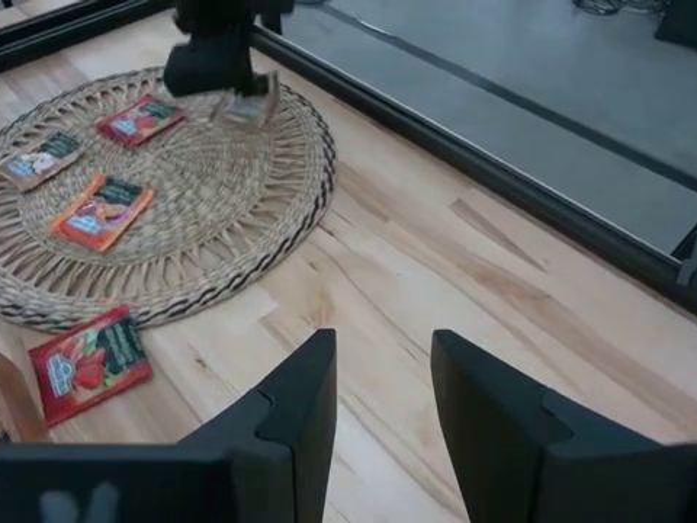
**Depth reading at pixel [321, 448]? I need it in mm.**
79 mm

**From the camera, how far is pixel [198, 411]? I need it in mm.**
321 mm

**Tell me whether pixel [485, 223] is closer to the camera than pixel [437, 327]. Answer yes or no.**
no

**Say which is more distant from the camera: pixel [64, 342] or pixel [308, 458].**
pixel [64, 342]

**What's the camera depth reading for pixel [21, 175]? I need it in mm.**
455 mm

